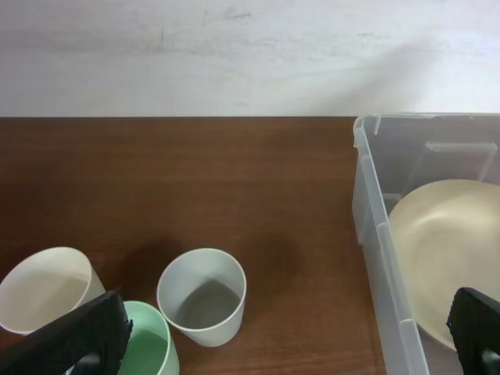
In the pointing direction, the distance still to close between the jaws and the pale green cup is 15 cm.
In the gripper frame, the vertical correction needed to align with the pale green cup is 22 cm down.
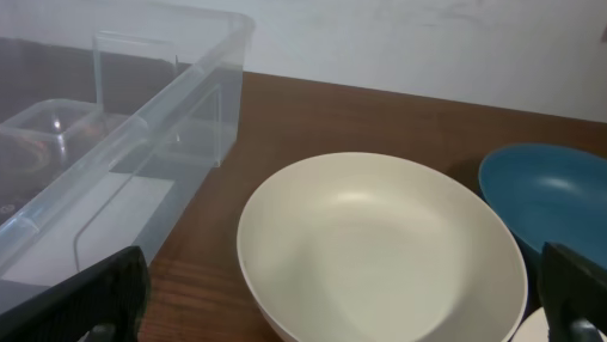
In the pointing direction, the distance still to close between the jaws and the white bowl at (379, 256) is 18 cm.
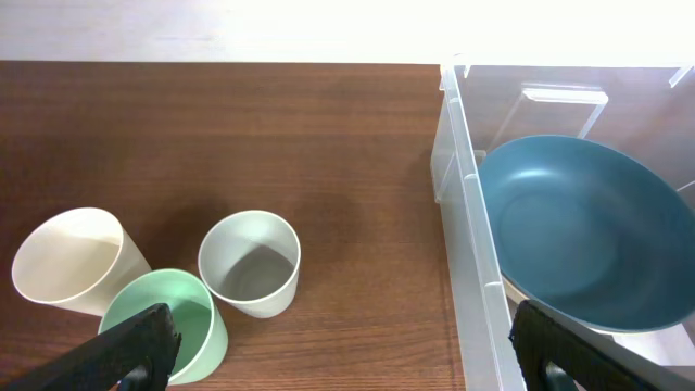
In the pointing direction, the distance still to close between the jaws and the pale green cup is 14 cm.
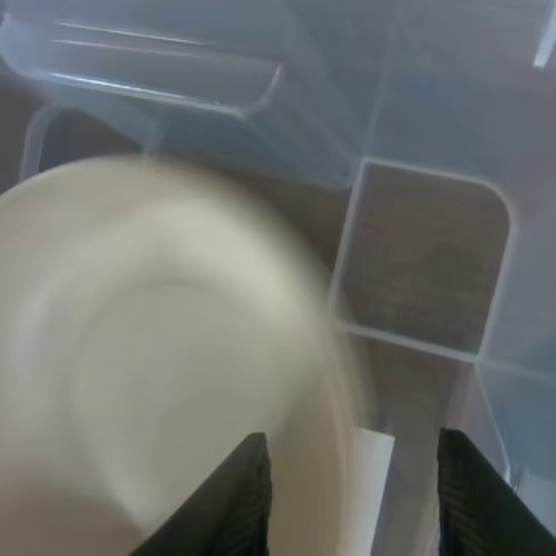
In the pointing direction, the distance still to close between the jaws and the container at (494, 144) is 15 cm.
